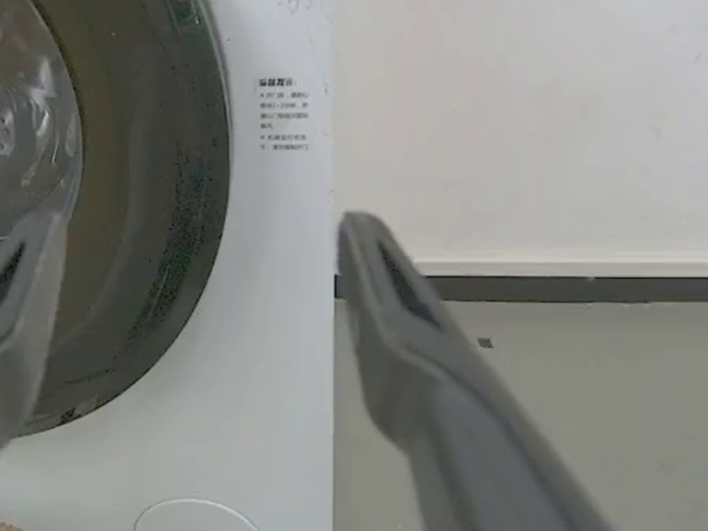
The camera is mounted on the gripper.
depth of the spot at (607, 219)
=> It's about 1045 mm away.
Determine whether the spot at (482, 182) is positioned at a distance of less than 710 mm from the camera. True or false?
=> false
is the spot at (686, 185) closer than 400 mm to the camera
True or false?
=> false
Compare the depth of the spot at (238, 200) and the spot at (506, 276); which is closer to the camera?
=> The spot at (238, 200) is closer.
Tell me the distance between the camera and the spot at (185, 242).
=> Depth: 408 mm.
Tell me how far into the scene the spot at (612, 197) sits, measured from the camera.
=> Its depth is about 1029 mm.
